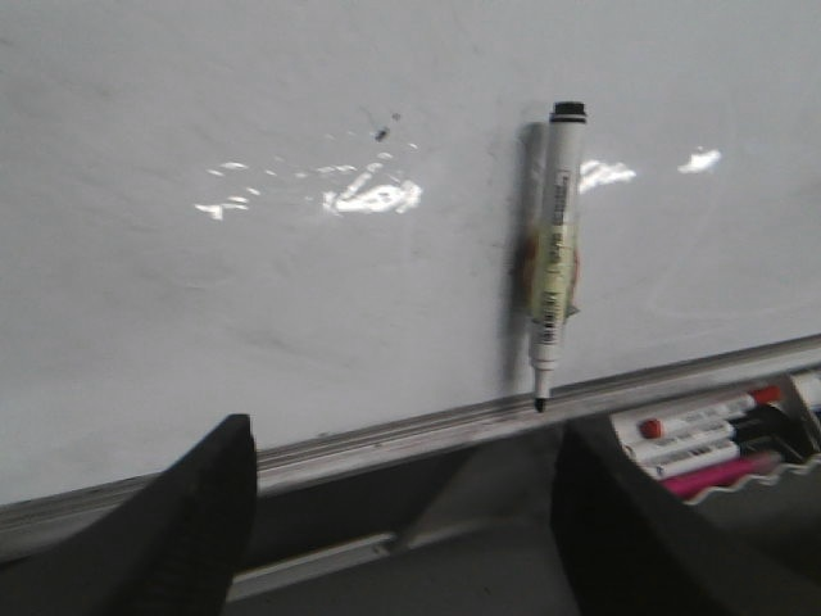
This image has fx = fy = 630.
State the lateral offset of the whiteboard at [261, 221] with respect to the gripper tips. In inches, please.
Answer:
2.2 left
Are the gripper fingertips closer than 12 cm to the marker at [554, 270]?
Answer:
no
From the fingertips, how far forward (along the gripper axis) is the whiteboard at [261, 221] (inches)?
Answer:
5.5
